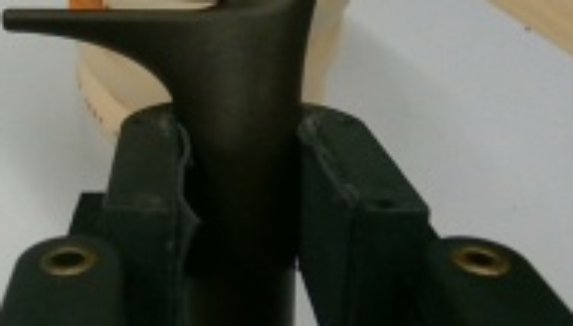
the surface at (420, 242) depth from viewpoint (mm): 78
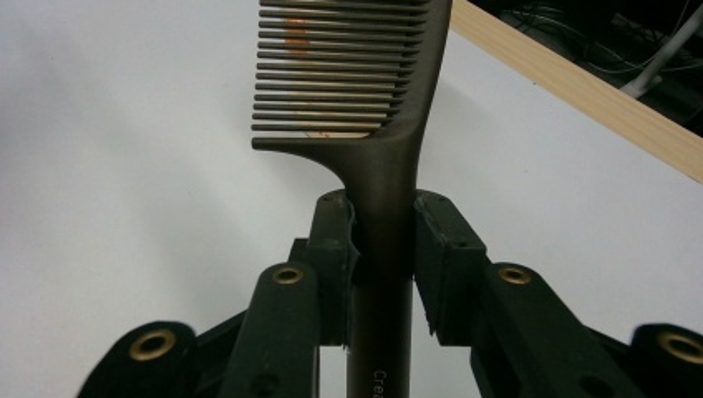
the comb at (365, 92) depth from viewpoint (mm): 97
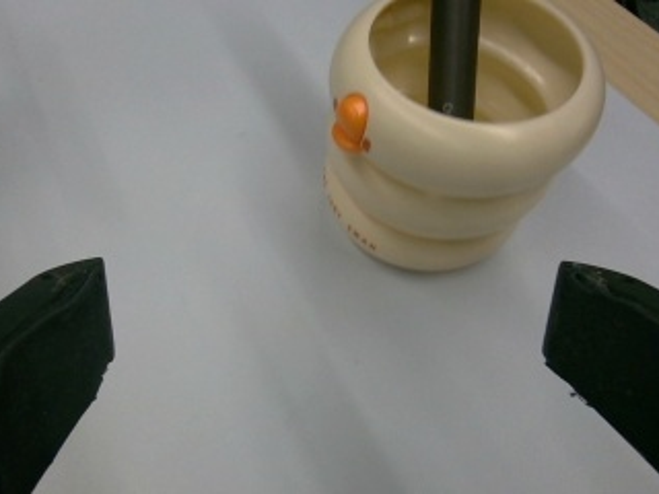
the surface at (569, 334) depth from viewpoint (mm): 89
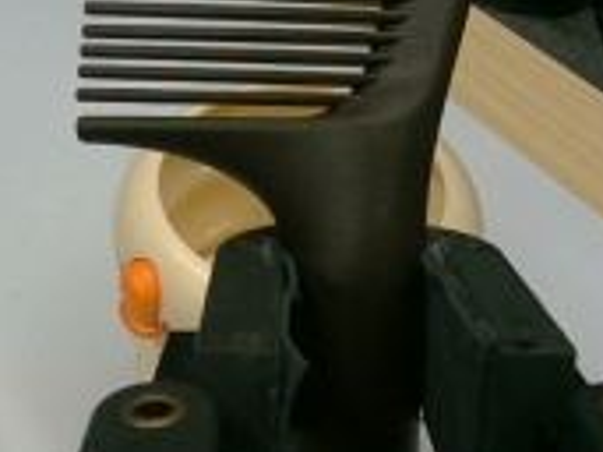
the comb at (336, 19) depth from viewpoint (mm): 99
